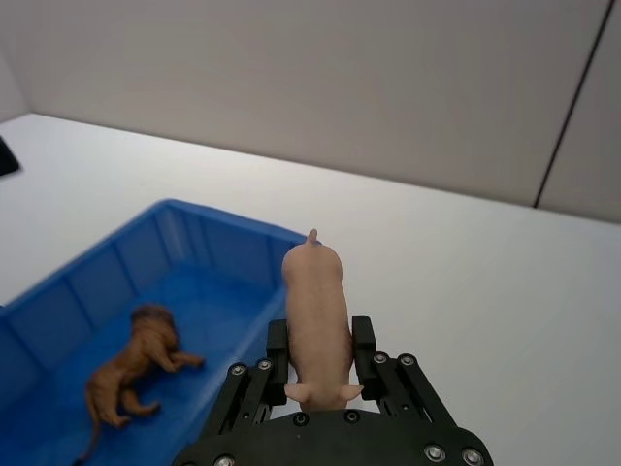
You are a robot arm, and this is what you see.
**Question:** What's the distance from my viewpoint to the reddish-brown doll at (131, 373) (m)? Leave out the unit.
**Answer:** 0.271

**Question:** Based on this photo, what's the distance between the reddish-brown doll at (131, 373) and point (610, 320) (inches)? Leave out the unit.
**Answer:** 15.3

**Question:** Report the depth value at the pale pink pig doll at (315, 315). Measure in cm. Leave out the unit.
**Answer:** 15.5

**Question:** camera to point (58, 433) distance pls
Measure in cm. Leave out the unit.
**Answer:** 26.3

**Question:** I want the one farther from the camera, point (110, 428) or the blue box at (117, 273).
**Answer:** blue box at (117, 273)

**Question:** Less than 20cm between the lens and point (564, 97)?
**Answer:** No.

